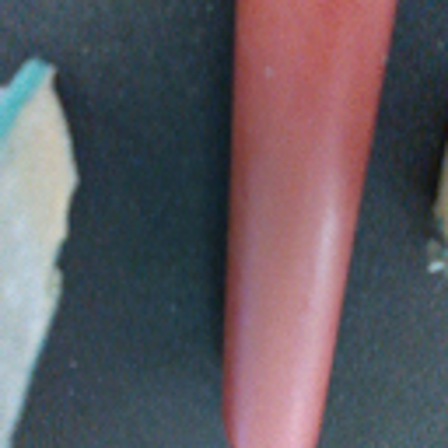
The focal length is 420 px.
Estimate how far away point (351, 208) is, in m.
0.072
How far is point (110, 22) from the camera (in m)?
0.076
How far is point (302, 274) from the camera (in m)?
0.075
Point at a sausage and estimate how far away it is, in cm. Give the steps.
Pixel: (288, 211)
Opposite edges: (228, 221), (354, 225)
Size in the image = √((354 - 228)² + (225 - 221)²) = 126 px
True size ≈ 2.2 cm
Depth = focal length · true size / size in the image = 420 · 2.2 / 126 = 7.3 cm
